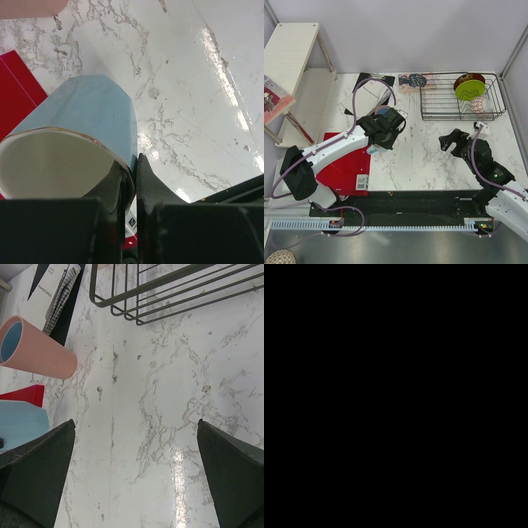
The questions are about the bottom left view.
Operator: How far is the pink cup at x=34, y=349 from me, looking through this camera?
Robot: About 35 cm
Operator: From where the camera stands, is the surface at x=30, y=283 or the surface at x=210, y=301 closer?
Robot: The surface at x=210, y=301
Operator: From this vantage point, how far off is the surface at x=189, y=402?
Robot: About 30 cm
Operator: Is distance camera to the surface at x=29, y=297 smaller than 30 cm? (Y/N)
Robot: N
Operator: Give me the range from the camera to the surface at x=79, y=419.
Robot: About 40 cm
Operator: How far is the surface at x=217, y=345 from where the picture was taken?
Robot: About 29 cm
